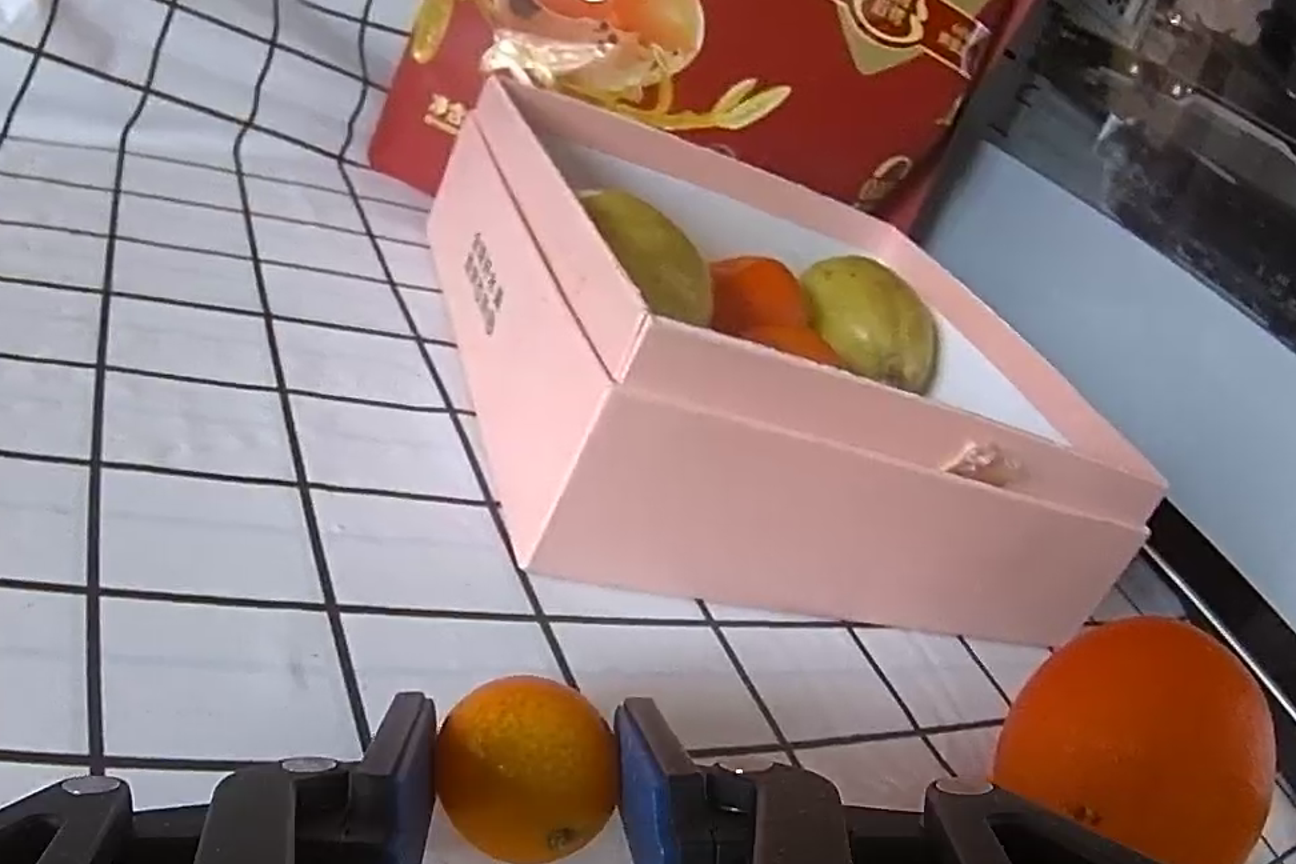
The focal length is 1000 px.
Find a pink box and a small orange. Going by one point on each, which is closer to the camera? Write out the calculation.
Pink box: at (658, 458), depth ≈ 21.6 cm
Small orange: at (524, 764), depth ≈ 13.2 cm
Comparison: 13.2 < 21.6
Closer: small orange
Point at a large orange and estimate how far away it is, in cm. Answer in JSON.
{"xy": [1147, 734], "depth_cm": 16.5}
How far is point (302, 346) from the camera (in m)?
0.277
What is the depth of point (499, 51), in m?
0.387
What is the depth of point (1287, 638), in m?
0.287
